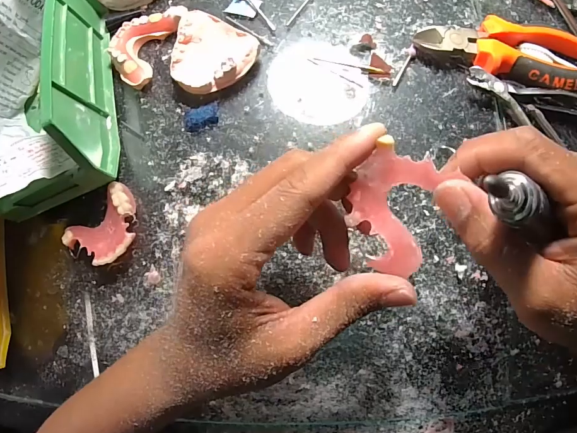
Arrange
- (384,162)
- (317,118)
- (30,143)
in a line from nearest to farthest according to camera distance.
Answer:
(384,162) < (30,143) < (317,118)

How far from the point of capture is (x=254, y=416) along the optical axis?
0.24 m

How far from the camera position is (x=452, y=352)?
0.754 feet

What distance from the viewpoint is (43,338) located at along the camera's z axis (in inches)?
10.07

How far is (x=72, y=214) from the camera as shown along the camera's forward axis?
0.860ft

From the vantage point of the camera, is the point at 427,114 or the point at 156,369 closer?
the point at 156,369

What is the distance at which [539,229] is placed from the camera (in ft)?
0.40

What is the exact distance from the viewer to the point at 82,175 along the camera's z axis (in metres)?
0.22

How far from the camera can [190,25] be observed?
0.798 ft

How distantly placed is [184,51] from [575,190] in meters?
0.25

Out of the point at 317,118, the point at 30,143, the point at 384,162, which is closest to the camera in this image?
the point at 384,162

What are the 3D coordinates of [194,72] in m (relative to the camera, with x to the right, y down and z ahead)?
(-0.063, -0.100, 0.247)

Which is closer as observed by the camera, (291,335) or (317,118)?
(291,335)

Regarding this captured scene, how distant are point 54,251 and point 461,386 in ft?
1.04

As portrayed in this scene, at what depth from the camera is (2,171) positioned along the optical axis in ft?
0.67

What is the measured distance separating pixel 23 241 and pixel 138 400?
7.35 inches

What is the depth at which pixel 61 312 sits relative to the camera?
0.840 ft

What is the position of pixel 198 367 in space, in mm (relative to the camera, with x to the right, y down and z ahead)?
(-38, 63, 151)

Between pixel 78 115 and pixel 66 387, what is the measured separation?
0.21 metres

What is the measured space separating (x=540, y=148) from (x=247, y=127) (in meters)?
0.19

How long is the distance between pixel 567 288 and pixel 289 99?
55.6 cm

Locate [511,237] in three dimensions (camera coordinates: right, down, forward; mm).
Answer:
(81, 5, 124)
